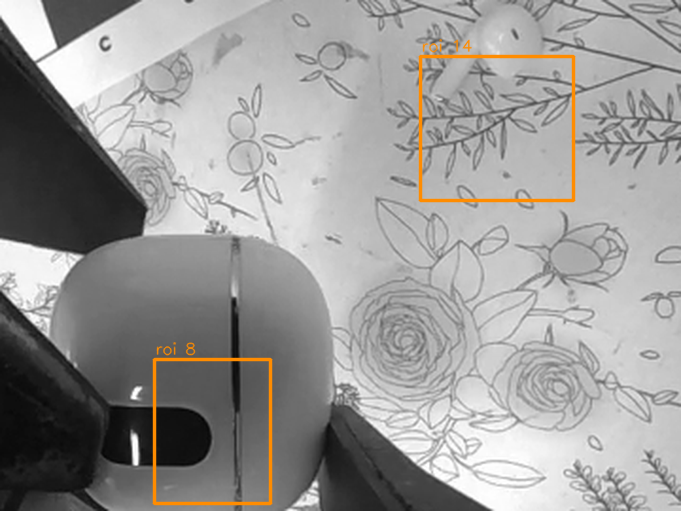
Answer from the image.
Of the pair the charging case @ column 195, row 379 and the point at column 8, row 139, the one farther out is the point at column 8, row 139.
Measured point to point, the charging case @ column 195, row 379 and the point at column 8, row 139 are 59 millimetres apart.
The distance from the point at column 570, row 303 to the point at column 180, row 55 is 143 millimetres.
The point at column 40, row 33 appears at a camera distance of 285 millimetres.
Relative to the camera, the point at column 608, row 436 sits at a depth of 242 millimetres.
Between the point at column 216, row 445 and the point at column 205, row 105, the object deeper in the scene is the point at column 205, row 105.
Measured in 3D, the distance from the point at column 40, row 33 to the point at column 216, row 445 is 216 millimetres.
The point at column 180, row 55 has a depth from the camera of 268 millimetres.
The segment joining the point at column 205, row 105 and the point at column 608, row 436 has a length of 158 millimetres.
